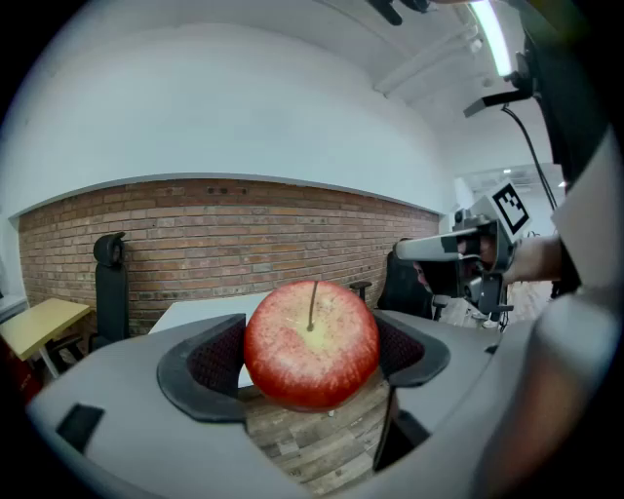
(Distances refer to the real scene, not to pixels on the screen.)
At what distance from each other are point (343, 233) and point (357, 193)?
343mm

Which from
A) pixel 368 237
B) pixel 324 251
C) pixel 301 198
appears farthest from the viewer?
pixel 368 237

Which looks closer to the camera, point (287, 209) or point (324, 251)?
point (287, 209)

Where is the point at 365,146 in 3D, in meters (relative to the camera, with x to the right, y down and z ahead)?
(0.447, -0.829, 1.028)

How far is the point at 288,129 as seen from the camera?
732mm

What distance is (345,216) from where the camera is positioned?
113.5 cm

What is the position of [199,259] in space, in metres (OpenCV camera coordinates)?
(-0.602, 0.067, 0.686)

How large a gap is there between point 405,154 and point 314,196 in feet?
4.278

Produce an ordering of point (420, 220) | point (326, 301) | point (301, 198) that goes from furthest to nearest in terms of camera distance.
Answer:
point (420, 220), point (301, 198), point (326, 301)

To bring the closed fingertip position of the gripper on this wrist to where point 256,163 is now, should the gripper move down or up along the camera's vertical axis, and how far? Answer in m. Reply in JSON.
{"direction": "up", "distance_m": 0.490}

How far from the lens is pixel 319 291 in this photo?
0.309 feet

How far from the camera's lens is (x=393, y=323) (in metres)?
0.077

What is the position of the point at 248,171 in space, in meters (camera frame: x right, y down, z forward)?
(-0.314, -0.386, 0.660)

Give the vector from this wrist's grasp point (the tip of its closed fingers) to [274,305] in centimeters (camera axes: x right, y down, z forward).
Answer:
(-3.1, -1.7, -2.2)

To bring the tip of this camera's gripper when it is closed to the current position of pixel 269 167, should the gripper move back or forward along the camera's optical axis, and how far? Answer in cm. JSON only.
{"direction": "forward", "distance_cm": 59.7}

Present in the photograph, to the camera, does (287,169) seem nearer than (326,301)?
No

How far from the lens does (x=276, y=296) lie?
0.308 feet

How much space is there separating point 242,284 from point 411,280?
1.310 meters

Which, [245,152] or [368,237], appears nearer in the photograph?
[245,152]

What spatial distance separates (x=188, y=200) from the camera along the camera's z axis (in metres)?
0.640

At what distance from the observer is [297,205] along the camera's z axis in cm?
94.3

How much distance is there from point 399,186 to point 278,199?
1196 mm

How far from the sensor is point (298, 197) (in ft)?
3.089

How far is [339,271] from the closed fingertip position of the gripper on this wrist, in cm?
104.9

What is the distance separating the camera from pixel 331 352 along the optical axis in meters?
0.067

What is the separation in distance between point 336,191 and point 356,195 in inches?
8.35

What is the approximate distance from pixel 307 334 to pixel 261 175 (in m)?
0.799
